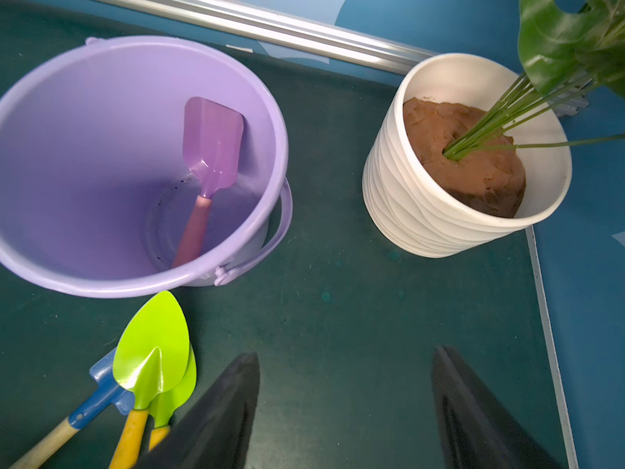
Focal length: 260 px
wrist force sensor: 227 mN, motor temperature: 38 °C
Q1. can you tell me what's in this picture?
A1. a purple bucket with a small pink shovel inside sits on a dark green surface near a potted plant and a few little garden trowels, with dark gripper fingers at the bottom.

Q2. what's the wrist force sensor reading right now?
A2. the wrist force sensor reads 227 mN.

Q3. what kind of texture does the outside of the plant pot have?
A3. it has wavy raised ridges running around it.

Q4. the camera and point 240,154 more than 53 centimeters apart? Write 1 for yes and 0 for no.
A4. 0

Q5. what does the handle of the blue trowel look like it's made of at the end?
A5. the end of it looks like bare wood.

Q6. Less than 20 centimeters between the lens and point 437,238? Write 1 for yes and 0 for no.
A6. 0

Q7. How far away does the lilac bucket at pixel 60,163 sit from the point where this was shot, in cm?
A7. around 24.7 centimeters

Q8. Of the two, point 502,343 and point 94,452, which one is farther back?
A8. point 502,343

